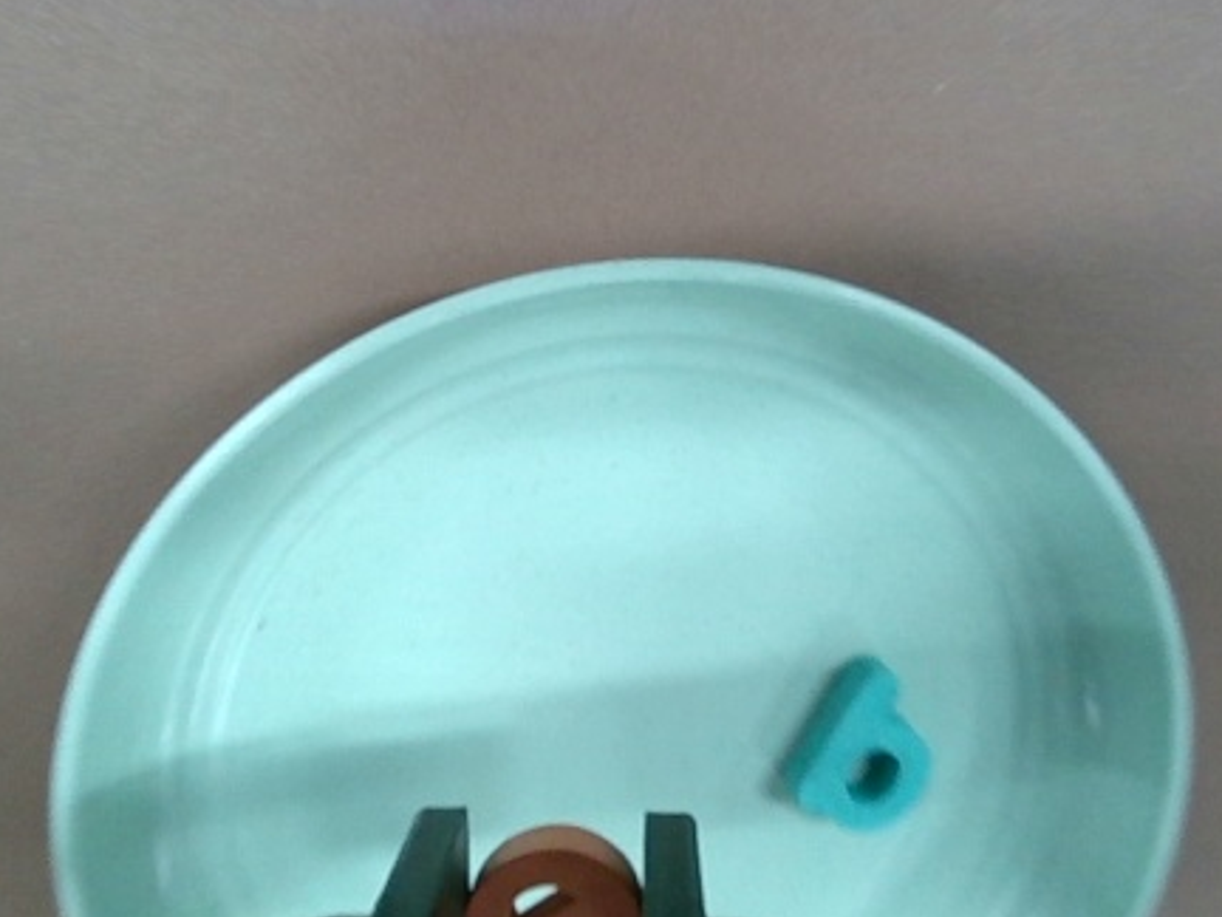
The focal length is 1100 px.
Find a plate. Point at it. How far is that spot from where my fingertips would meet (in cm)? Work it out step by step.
Where the fingertips would meet: pixel (560, 878), depth ~ 16.4 cm
Plate: pixel (547, 558), depth ~ 19.9 cm
Ahead = object depth - fingertip depth = 19.9 - 16.4 = 3.5 cm
Right of the fingertips ~ -0.5 cm
Down from the fingertips ~ -4.5 cm
Total distance = sqrt(ahead**2 + right**2 + down**2) = sqrt(3.5**2 + (-0.5)**2 + (-4.5)**2) = 5.7 cm
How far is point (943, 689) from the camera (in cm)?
21.6
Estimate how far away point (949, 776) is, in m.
0.221
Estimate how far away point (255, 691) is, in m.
0.196
